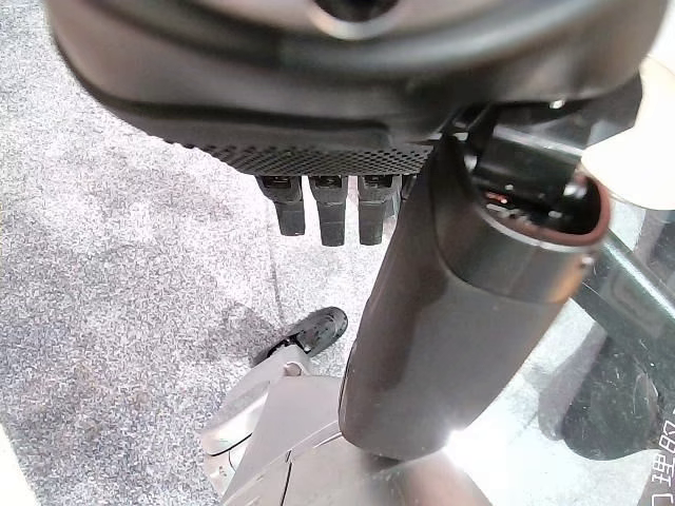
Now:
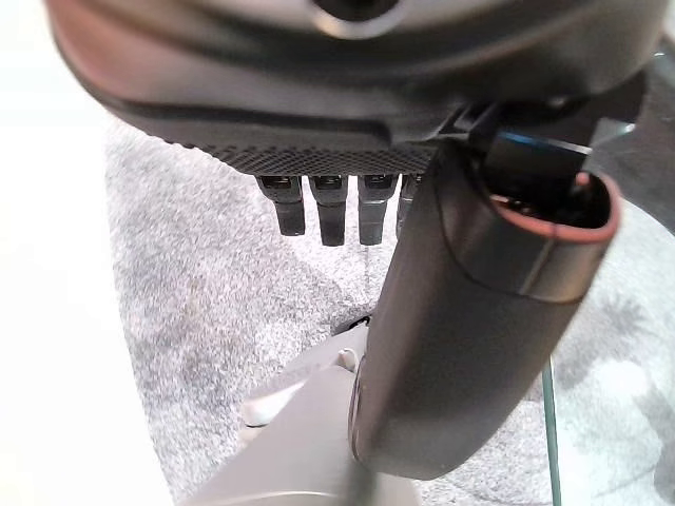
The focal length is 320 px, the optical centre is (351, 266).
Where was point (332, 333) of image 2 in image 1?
[251, 364]
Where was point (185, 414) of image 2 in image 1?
[92, 493]
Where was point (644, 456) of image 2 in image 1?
[527, 407]
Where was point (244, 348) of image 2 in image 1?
[153, 402]
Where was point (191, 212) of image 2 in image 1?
[69, 265]
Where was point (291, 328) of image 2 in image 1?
[206, 369]
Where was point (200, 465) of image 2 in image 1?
out of view
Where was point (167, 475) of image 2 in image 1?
out of view
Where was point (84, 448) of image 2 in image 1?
out of view
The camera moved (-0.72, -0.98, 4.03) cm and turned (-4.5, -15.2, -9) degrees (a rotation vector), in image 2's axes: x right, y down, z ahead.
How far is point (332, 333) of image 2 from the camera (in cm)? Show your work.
Same point in image 1: (251, 364)
Lens distortion: small
Without the rotation = (251, 364) rotated by (4.5, 15.2, 9) degrees = (329, 324)
Shift in y = 324 - 333 = -9 px, too small to triangulate
Depth by eye: about 54.5 cm
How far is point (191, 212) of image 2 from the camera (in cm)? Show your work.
Same point in image 1: (69, 265)
Lens distortion: small
Without the rotation = (69, 265) rotated by (4.5, 15.2, 9) degrees = (197, 211)
Shift in x = 197 - 191 = 6 px, too small to triangulate
Depth by eye: about 59.7 cm
